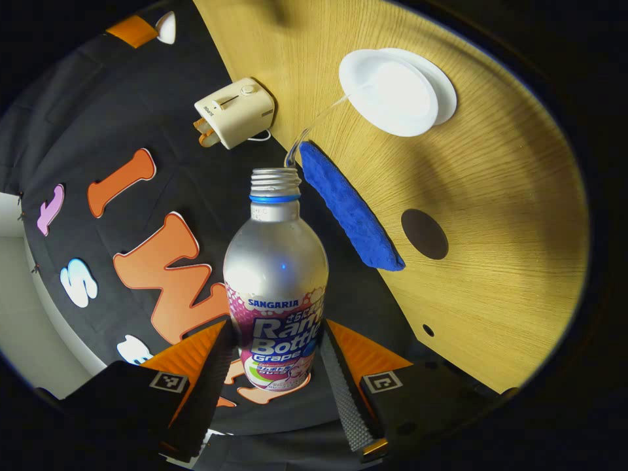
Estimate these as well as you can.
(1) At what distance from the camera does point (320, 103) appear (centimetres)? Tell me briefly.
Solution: The camera is separated from point (320, 103) by 26.6 centimetres.
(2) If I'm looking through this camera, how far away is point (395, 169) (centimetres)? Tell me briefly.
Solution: The range from the camera to point (395, 169) is 24.8 centimetres.
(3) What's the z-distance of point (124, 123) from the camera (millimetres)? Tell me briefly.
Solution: Point (124, 123) appears at a camera distance of 393 millimetres.
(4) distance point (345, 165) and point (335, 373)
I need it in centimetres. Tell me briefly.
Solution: distance from point (345, 165) to point (335, 373) is roughly 34.8 centimetres
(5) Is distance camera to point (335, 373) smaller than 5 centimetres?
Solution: No.
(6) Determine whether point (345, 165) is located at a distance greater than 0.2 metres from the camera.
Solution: Yes.
